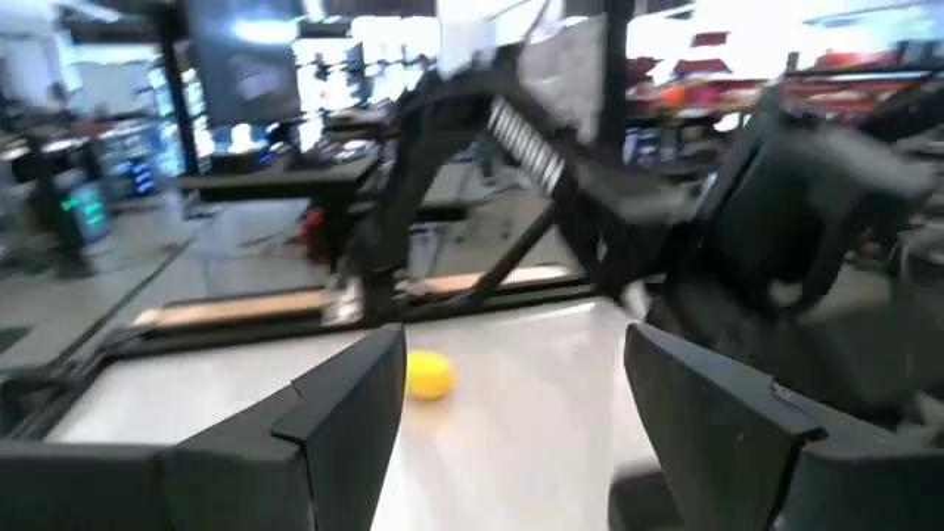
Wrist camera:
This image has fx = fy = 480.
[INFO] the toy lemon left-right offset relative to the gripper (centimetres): left: 6.0
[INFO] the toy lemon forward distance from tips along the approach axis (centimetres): 35.5
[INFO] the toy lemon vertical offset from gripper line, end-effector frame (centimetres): down: 23.4
